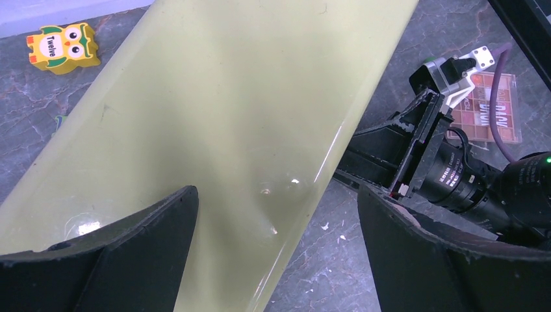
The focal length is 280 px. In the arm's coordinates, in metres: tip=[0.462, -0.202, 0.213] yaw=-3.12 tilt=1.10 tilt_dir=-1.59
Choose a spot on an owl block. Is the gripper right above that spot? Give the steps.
Owl block: pixel (62, 47)
Going straight down, the gripper lands at: (274, 194)
Offset right in the picture: about -0.242 m
Offset up in the picture: about 0.186 m
Picture right, in the arm's axes = (cos(yaw), sin(yaw)) = (cos(-3.12), sin(-3.12)) = (-1.000, -0.022)
Picture up, in the arm's axes = (-sin(yaw), cos(yaw)) = (0.022, -1.000)
Move = offset right * picture right + offset up * picture up = -0.242 * (-1.000, -0.022) + 0.186 * (0.022, -1.000) = (0.246, -0.181) m
Goal = tip + move = (0.462, -0.202) + (0.246, -0.181) = (0.708, -0.383) m
Distance to move = sqrt(0.246^2 + (-0.181)^2) = 0.305 m
Lined up (within 0.02 m)? 0.305 >= 0.02, so no
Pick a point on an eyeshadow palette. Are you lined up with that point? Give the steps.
Eyeshadow palette: pixel (501, 117)
Going straight down, the gripper lands at: (274, 194)
Offset right in the picture: about 0.330 m
Offset up in the picture: about 0.121 m
Picture right, in the arm's axes = (cos(yaw), sin(yaw)) = (cos(-3.12), sin(-3.12)) = (-1.000, -0.022)
Picture up, in the arm's axes = (-sin(yaw), cos(yaw)) = (0.022, -1.000)
Move = offset right * picture right + offset up * picture up = 0.330 * (-1.000, -0.022) + 0.121 * (0.022, -1.000) = (-0.327, -0.128) m
Goal = tip + move = (0.462, -0.202) + (-0.327, -0.128) = (0.135, -0.330) m
Distance to move = sqrt((-0.327)^2 + (-0.128)^2) = 0.351 m
Lined up (within 0.02 m)? 0.351 >= 0.02, so no
